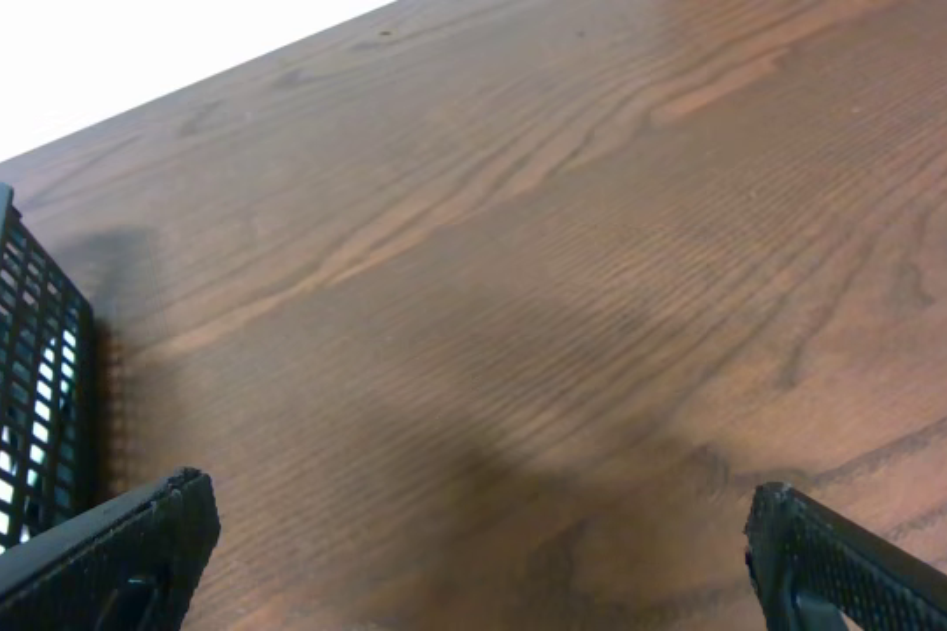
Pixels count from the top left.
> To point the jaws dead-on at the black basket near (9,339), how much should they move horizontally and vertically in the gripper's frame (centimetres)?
19.8 cm to the left and 3.7 cm down
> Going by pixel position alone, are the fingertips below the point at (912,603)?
no
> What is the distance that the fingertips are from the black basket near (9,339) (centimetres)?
24.4 cm
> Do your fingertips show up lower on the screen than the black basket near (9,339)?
yes
